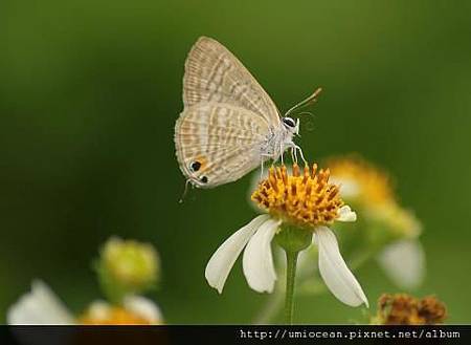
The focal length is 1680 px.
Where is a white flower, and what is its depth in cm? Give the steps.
Pixel: (266, 266)
Endpoints: (214, 254), (350, 271)
Span in the image = √((350 - 214)² + (271 - 254)²) = 137 px
Physical span ≈ 1.7 cm
Distance from the camera = focal length · physical span / span in the image = 1680 · 1.7 / 137 = 20.8 cm
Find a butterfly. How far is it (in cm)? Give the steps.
Pixel: (227, 120)
Endpoints: (202, 37), (244, 174)
Span in the image = √((244 - 202)² + (174 - 37)²) = 143 px
Physical span ≈ 2.0 cm
Distance from the camera = focal length · physical span / span in the image = 1680 · 2.0 / 143 = 23.5 cm
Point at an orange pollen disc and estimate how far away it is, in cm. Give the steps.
Pixel: (299, 196)
Endpoints: (256, 188), (342, 205)
Span in the image = √((342 - 256)² + (205 - 188)²) = 88 px
Physical span ≈ 1.1 cm
Distance from the camera = focal length · physical span / span in the image = 1680 · 1.1 / 88 = 21.0 cm
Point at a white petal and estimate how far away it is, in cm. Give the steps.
Pixel: (229, 254)
Endpoints: (208, 283), (262, 215)
Span in the image = √((262 - 208)² + (283 - 215)²) = 87 px
Physical span ≈ 1.1 cm
Distance from the camera = focal length · physical span / span in the image = 1680 · 1.1 / 87 = 21.2 cm
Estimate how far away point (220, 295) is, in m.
0.27
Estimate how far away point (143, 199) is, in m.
0.29
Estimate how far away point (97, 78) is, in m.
0.30
